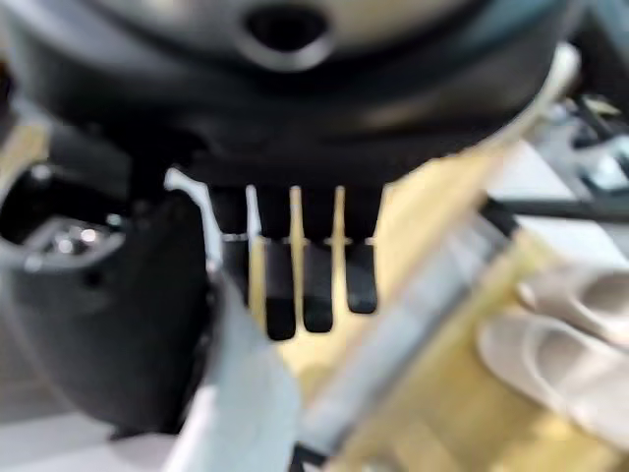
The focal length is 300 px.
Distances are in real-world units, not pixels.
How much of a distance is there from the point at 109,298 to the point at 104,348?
0.015 m

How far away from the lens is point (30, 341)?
0.064 m

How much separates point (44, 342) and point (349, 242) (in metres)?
0.094

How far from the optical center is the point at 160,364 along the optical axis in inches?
3.05

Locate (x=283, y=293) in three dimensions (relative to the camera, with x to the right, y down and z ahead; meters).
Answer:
(-0.012, 0.019, 0.118)

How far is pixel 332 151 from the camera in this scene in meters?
0.060

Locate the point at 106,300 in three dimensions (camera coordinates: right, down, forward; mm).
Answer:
(-42, 11, 61)

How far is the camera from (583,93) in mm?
211

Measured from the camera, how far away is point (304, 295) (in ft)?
0.380

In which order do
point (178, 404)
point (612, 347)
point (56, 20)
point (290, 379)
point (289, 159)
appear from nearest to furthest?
point (56, 20) → point (289, 159) → point (178, 404) → point (290, 379) → point (612, 347)

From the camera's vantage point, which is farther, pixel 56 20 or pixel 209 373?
pixel 209 373

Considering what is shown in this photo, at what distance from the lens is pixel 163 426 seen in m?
0.087

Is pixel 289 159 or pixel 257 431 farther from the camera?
pixel 257 431

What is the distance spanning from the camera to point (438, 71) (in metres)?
0.047

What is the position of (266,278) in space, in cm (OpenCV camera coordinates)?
(-1.9, 1.3, 11.9)

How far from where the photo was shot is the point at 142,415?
0.083 metres

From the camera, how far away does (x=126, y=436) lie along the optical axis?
0.085m

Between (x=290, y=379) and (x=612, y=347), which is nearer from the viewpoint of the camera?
(x=290, y=379)

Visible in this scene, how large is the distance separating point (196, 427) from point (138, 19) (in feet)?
0.260

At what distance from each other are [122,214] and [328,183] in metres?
0.048

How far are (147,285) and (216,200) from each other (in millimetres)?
51

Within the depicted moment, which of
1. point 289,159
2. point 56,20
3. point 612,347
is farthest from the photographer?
point 612,347

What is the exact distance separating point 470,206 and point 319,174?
0.675 ft
